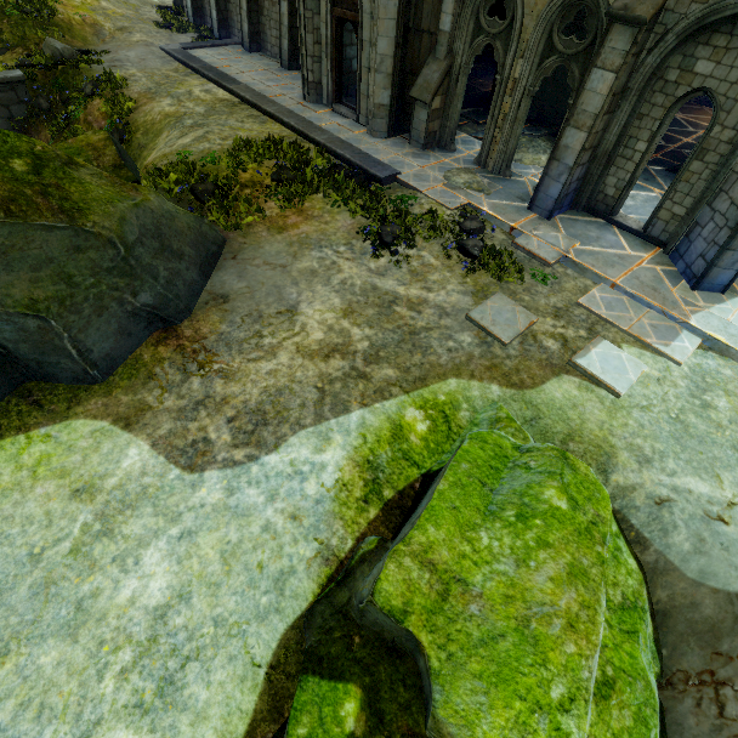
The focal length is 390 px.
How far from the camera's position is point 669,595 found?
538 cm

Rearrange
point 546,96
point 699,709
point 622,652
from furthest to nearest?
1. point 546,96
2. point 699,709
3. point 622,652

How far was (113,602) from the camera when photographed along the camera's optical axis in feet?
14.8

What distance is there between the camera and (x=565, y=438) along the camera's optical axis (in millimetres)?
6170

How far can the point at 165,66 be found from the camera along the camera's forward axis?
17.0 m

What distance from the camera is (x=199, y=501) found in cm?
531

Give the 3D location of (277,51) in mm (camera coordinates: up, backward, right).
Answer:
(14840, -18212, -4272)

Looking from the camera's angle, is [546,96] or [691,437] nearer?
[691,437]

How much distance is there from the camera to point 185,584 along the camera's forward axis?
4.67 m

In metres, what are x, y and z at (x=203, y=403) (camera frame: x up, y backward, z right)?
(-0.56, -6.32, -2.68)

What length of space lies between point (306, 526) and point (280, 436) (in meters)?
1.43

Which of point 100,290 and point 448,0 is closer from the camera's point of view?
point 100,290

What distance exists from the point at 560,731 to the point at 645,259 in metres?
9.53

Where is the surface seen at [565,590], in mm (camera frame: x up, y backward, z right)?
(-1988, -3464, 1762)

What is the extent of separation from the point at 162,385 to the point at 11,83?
675 inches

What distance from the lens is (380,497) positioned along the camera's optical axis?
18.5ft

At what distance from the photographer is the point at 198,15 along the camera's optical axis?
2153cm

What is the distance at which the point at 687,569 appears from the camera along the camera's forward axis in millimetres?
5318

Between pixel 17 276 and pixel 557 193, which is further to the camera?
pixel 557 193

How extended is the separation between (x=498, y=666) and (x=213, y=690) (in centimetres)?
300

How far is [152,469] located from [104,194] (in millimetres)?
4670

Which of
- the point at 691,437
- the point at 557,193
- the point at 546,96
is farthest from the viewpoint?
the point at 546,96

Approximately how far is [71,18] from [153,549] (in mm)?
25182
